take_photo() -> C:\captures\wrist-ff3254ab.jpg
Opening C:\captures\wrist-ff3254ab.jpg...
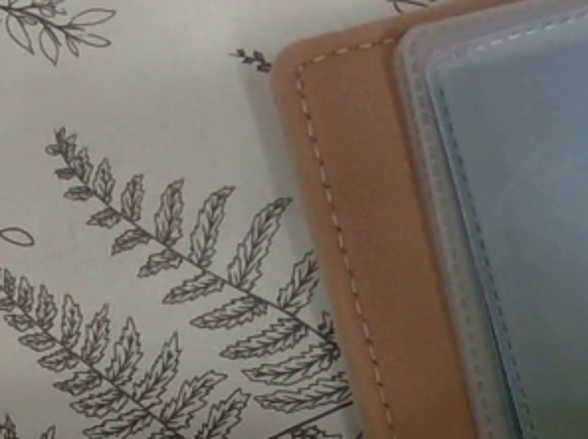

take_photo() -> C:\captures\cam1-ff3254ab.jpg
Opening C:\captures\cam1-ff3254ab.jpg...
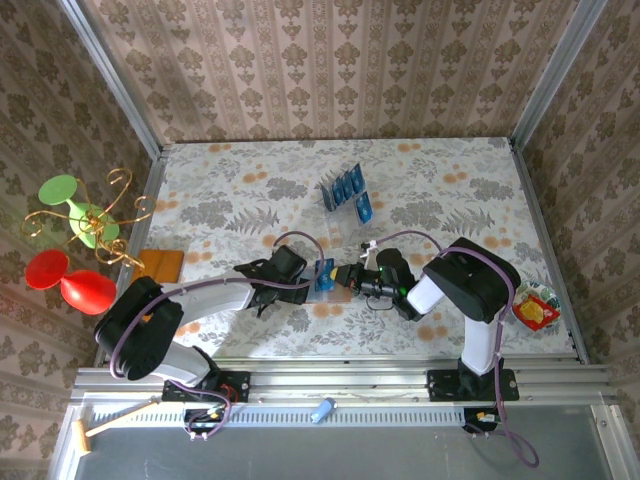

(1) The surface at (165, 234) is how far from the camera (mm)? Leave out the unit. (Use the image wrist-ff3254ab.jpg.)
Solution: 107
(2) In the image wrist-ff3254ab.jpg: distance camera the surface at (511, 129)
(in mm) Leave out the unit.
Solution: 97
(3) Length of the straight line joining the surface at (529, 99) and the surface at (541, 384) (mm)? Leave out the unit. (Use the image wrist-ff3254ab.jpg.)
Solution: 36
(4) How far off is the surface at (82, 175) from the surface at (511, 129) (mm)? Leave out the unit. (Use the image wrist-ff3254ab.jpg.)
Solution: 58
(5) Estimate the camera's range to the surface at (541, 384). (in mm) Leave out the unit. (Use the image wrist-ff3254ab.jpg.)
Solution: 100
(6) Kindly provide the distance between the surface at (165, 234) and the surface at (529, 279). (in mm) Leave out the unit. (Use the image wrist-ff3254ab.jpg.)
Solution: 48
